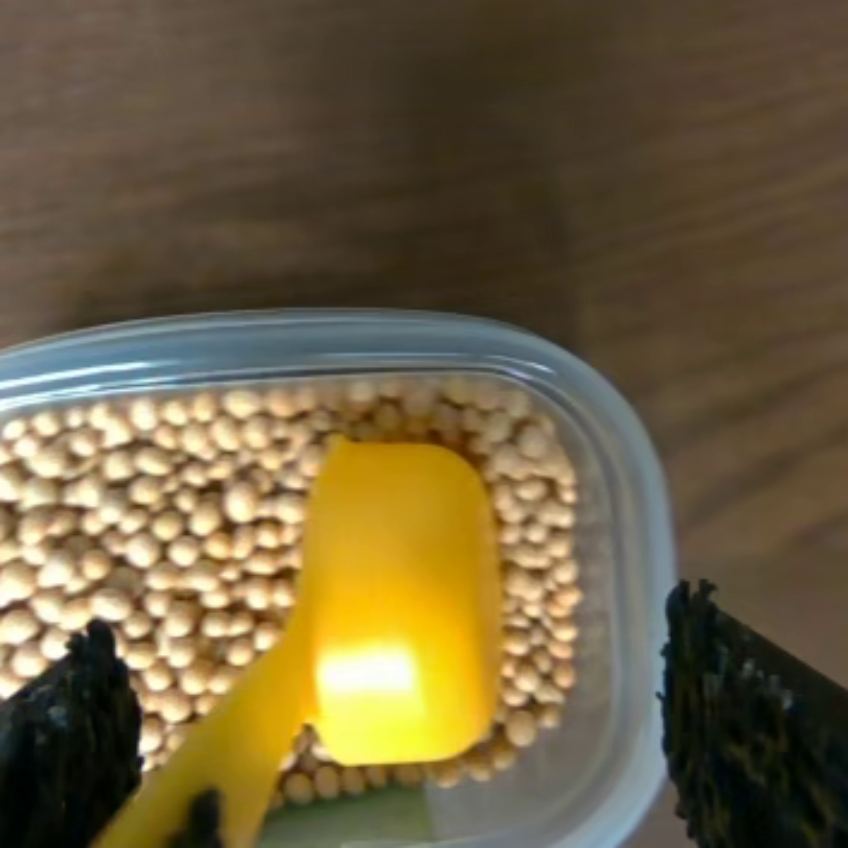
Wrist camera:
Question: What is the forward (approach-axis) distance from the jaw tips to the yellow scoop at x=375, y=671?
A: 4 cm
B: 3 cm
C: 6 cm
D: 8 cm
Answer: A: 4 cm

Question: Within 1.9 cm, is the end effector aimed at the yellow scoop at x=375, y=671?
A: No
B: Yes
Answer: A: No

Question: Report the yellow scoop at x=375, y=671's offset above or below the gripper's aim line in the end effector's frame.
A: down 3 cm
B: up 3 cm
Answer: A: down 3 cm

